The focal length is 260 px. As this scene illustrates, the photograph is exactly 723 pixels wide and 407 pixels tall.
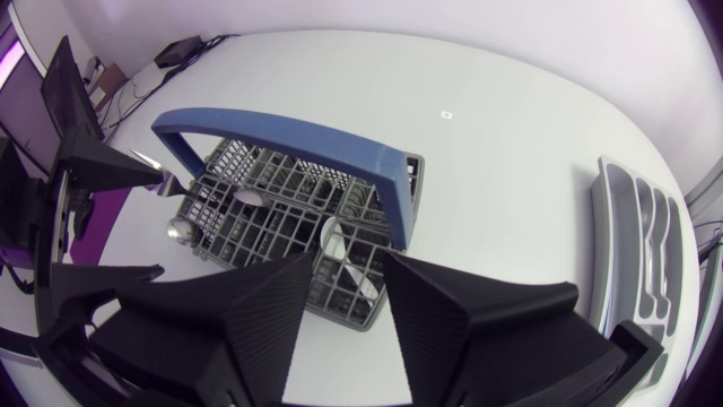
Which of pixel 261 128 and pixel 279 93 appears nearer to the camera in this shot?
pixel 261 128

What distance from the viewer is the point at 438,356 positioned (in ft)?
0.210

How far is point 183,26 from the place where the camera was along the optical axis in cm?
72.9

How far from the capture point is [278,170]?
0.229 metres

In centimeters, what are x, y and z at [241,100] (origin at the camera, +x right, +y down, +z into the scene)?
(-23.7, -19.5, 49.6)

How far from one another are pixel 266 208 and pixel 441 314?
0.177m

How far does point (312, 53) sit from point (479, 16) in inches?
15.86

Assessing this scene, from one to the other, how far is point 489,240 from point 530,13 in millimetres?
496

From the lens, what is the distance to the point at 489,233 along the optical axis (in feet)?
0.938

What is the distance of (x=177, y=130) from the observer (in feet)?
0.481

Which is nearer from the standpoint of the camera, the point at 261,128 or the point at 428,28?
the point at 261,128

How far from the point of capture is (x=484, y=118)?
0.376 meters

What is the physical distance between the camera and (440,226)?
30.2 centimetres

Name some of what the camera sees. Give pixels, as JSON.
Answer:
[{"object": "organizer", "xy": [649, 226]}]

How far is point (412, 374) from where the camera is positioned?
0.085 metres

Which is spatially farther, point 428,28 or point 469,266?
point 428,28

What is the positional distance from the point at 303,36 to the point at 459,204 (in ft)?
1.935

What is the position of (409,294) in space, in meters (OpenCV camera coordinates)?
(0.023, 0.040, 0.092)
